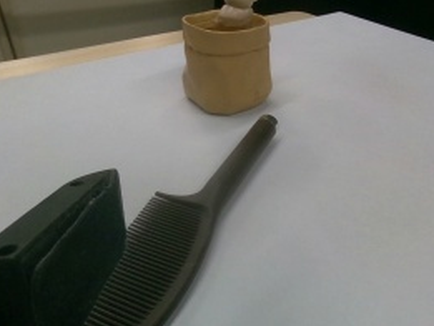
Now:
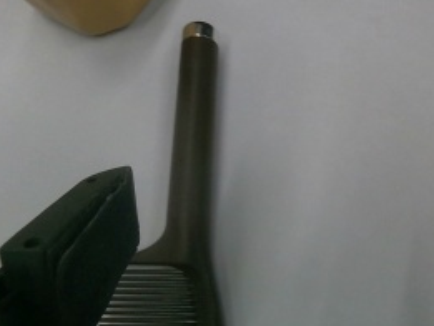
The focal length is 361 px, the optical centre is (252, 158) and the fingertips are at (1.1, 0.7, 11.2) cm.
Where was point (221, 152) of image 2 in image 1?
[253, 179]
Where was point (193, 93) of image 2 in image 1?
[250, 140]
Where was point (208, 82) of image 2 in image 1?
[261, 140]
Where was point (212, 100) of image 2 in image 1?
[259, 149]
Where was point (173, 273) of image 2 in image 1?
[193, 210]
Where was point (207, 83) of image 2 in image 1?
[260, 140]
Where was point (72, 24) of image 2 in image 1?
[201, 102]
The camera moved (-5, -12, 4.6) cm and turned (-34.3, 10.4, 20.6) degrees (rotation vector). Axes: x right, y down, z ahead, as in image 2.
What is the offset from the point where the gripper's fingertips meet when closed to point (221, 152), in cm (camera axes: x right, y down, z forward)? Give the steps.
In image 1: (253, 179)
Lens distortion: small
With the camera's turn undone = (253, 179) rotated by (34.3, -10.4, -20.6) degrees = (145, -44)
Parallax in y = -44 − 152 = -196 px
Pixels from centre = -44 − 158 = -202 px
Depth = (focal length × move down − pixels from centre × move ahead) ÷ parallax = (361 × (-12) − (-202) × 4.6) ÷ (-196) = (-4332 − (-929.2)) ÷ (-196) = -3402.8 ÷ (-196) = 17.4 cm
Right of the camera = (x − centre x) × depth ÷ focal length = (221 − 252) × 17.4 ÷ 361 = -1.5 cm
Down from the camera = (y − centre y) × depth ÷ focal length = (152 − 158) × 17.4 ÷ 361 = -0.3 cm
Offset = (right, down, depth) − fingertips = (-1.5, -0.3, 17.4) − (1.1, 0.7, 11.2) = (-2.6, -1.0, 6.2) cm
Would the fingertips close on that exact spot? no
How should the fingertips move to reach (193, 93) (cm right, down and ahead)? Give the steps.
In image 1: (250, 140)
Lens distortion: small
With the camera's turn undone = (250, 140) rotated by (34.3, -10.4, -20.6) degrees = (119, -97)
Parallax in y = -97 − 93 = -190 px
Pixels from centre = -97 − 158 = -255 px
Depth = (focal length × move down − pixels from centre × move ahead) ÷ parallax = (361 × (-12) − (-255) × 4.6) ÷ (-190) = (-4332 − (-1173)) ÷ (-190) = -3159 ÷ (-190) = 16.6 cm
Right of the camera = (x − centre x) × depth ÷ focal length = (193 − 252) × 16.6 ÷ 361 = -2.7 cm
Down from the camera = (y − centre y) × depth ÷ focal length = (93 − 158) × 16.6 ÷ 361 = -3.0 cm
Offset = (right, down, depth) − fingertips = (-2.7, -3.0, 16.6) − (1.1, 0.7, 11.2) = (-3.8, -3.7, 5.4) cm
Would the fingertips close on that exact spot? no
